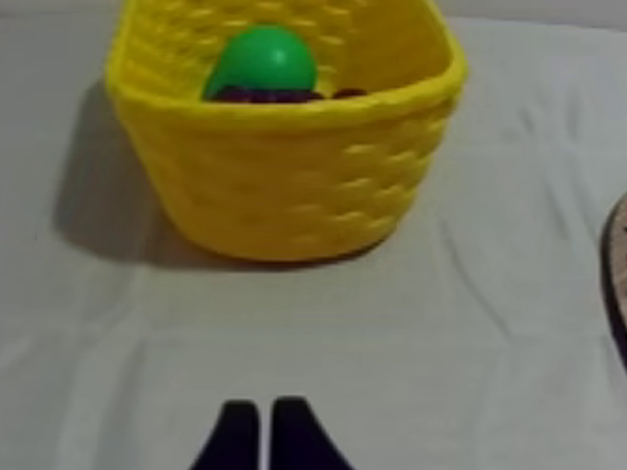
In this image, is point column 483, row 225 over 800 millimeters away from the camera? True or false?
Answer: False
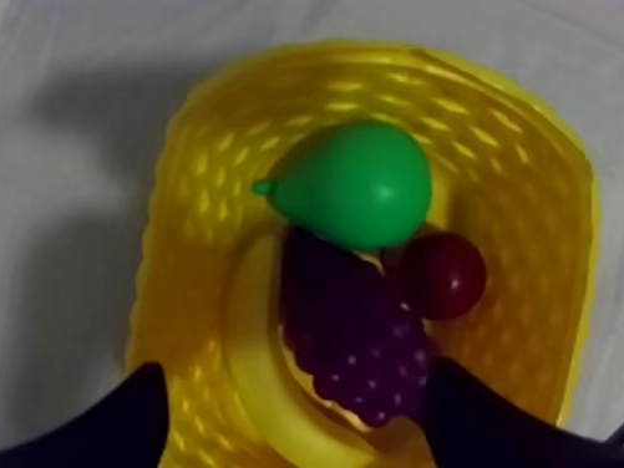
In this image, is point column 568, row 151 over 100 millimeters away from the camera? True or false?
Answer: True
